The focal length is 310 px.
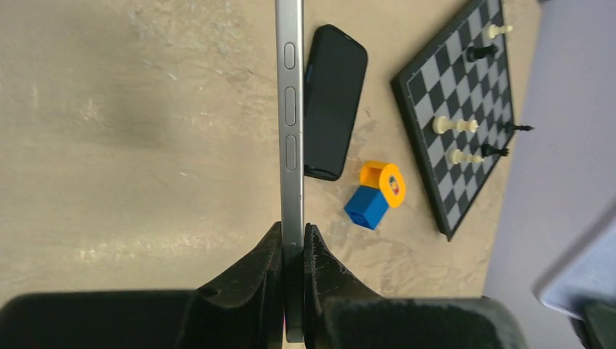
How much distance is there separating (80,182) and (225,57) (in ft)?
0.457

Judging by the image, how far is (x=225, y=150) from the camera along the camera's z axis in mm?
267

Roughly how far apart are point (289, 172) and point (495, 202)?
29.49 inches

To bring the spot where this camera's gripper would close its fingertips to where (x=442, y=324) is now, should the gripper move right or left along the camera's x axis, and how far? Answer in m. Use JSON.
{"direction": "right", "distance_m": 0.021}

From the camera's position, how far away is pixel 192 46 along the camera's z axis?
9.26 inches

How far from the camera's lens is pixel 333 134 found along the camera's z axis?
32.9 cm

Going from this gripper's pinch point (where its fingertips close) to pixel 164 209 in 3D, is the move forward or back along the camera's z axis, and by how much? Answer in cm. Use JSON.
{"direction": "forward", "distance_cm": 9.4}

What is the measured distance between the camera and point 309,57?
0.302 m

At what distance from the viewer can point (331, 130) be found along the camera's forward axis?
0.327 metres

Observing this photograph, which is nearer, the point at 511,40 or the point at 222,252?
the point at 222,252

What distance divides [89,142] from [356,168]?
0.875 ft

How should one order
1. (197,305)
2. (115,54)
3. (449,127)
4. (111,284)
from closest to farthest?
1. (197,305)
2. (115,54)
3. (111,284)
4. (449,127)

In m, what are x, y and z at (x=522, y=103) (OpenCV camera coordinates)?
(0.495, -0.173, 0.729)

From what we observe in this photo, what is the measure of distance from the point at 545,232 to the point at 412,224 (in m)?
0.426

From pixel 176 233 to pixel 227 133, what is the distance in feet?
0.299

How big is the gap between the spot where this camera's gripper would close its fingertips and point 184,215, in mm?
143

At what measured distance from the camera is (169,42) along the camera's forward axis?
0.224m

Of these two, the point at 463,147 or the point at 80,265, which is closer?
the point at 80,265

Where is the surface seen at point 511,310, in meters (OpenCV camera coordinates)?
(0.473, 0.318, 0.737)

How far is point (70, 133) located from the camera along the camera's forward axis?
197 millimetres

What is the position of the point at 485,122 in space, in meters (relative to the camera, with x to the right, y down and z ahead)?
(0.309, -0.098, 0.555)

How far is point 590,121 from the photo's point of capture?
65.2 cm

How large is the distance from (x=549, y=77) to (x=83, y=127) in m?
0.883

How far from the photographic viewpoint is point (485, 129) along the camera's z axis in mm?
560

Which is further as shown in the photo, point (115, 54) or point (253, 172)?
point (253, 172)

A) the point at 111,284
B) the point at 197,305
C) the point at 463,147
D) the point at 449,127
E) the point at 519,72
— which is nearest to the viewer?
the point at 197,305

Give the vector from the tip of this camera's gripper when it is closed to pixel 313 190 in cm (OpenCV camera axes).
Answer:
(0.9, -1.0, 19.2)
